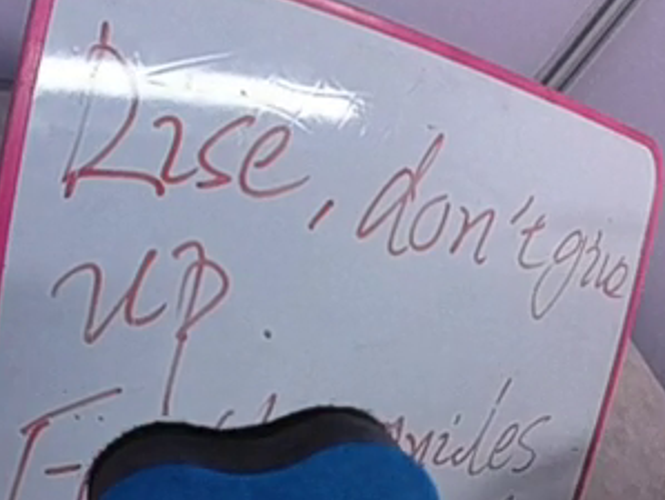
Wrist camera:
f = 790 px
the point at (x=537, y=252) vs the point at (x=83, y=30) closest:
point at (x=83, y=30)
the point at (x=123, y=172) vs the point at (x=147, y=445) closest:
point at (x=147, y=445)
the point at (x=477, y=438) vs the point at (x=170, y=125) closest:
point at (x=170, y=125)
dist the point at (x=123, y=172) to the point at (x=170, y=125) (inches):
0.8
